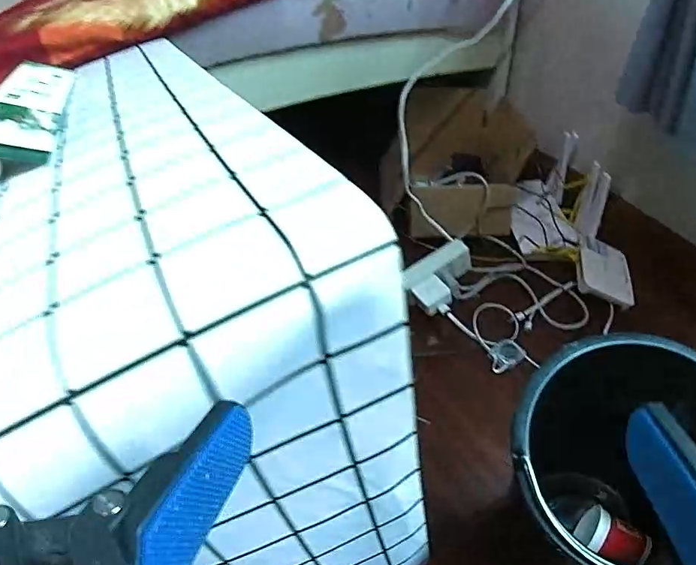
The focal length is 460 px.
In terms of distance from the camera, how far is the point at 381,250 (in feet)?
0.558

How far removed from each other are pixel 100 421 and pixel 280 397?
0.071m

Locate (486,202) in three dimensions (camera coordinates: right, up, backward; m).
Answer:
(0.253, 0.150, -0.813)

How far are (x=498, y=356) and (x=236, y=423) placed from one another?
0.591 metres

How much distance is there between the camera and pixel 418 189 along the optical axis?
793 mm

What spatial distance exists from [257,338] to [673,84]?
2.221 feet

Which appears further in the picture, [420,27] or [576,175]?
[576,175]

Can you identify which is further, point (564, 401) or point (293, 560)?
point (564, 401)

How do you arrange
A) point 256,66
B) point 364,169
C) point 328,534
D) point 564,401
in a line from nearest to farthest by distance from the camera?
1. point 328,534
2. point 564,401
3. point 256,66
4. point 364,169

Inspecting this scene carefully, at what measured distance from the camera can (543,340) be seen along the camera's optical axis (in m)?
0.666

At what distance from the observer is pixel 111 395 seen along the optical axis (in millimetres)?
135

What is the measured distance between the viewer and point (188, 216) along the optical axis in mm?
190

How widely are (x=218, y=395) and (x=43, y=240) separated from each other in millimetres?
130

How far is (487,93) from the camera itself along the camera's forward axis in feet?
3.113

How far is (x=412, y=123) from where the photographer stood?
0.962 meters

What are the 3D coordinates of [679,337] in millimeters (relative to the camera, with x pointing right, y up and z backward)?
(566, -100, -640)

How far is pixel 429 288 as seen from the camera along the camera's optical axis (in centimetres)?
70.6

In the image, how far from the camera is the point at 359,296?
169mm

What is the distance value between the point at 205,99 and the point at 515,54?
0.879 meters

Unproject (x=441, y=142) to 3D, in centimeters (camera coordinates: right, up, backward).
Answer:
(20.2, 31.6, -98.2)

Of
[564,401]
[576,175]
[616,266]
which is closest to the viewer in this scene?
[564,401]

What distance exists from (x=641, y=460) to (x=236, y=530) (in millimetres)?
197

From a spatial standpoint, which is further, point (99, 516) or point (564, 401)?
point (564, 401)
